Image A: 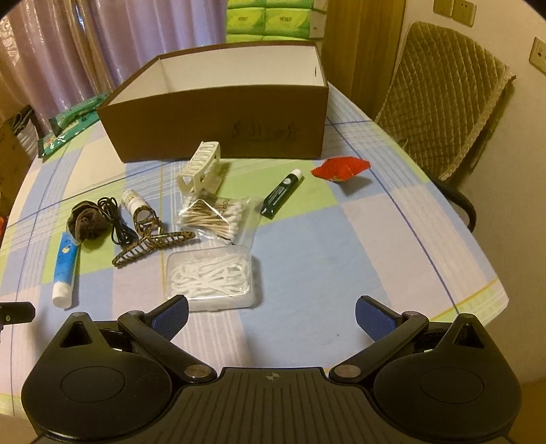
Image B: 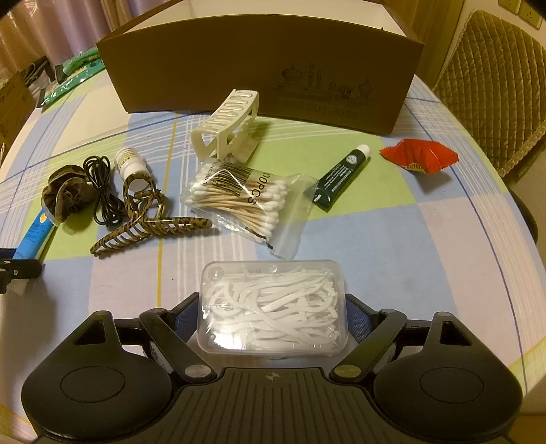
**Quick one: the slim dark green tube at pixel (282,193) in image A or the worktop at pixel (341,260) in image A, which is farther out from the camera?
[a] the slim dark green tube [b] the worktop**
a

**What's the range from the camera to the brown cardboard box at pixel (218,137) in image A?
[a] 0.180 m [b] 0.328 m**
b

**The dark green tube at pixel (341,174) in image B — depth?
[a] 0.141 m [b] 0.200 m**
b

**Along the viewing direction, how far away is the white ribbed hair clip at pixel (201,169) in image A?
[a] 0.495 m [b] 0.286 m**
b

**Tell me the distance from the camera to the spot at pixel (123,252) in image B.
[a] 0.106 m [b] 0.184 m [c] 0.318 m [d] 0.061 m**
b

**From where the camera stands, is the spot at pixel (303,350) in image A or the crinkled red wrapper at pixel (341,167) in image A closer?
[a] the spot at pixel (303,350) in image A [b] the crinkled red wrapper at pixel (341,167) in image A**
a

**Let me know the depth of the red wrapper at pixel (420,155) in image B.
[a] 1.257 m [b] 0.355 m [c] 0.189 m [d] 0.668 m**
c

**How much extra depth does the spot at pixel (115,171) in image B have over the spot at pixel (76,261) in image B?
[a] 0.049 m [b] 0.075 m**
a

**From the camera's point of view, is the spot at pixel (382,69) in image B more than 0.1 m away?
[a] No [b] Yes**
b

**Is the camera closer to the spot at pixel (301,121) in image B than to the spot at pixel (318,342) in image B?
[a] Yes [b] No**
b

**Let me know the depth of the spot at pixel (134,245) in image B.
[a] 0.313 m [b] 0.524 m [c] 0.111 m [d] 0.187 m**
d

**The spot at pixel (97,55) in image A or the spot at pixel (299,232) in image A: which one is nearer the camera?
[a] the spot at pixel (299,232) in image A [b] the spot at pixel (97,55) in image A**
a

